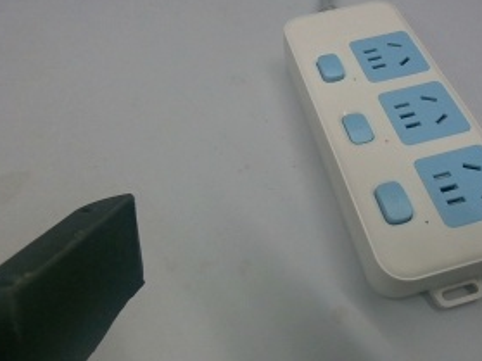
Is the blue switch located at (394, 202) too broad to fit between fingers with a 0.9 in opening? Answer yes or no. No
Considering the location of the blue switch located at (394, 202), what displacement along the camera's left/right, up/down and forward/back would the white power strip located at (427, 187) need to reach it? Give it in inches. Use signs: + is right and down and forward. (-0.6, +0.2, -0.2)
